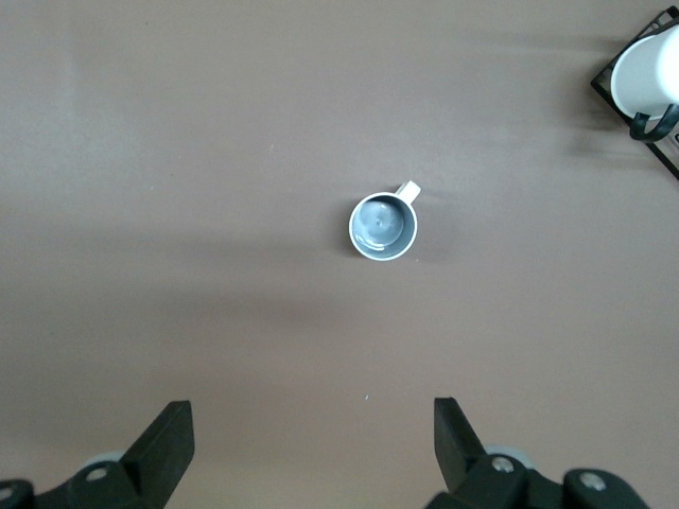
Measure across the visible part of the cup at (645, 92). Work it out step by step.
Actual span ~ 11.3 cm
Endpoints: (645, 37), (645, 141)
Span in the image = 141 - 37 = 104 px
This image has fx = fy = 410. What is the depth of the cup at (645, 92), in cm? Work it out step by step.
Depth = focal length * actual span / span in the image = 410 * 11.3 / 104 = 44.5 cm
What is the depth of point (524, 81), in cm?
55.9
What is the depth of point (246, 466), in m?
0.658
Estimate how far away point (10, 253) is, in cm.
62.3
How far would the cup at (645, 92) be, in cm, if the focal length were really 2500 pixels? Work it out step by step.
Depth = focal length * actual span / span in the image = 2500 * 11.3 / 104 = 271.6 cm
